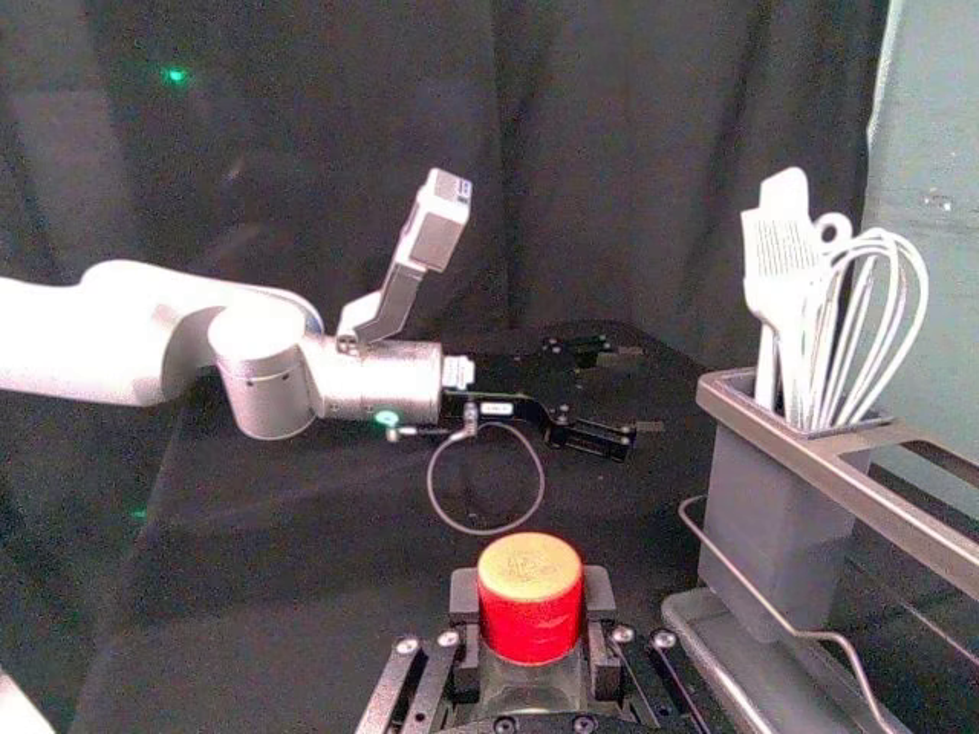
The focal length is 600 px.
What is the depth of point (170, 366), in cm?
39.9
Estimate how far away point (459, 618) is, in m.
0.144
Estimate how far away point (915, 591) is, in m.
0.399
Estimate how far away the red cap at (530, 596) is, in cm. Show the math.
True size ≈ 3.0 cm
Endpoints: (530, 532), (530, 664)
Size in the image = 664 − 532 = 132 px
Distance from the camera = focal length × true size / size in the image = 600 × 3.0 / 132 = 13.6 cm
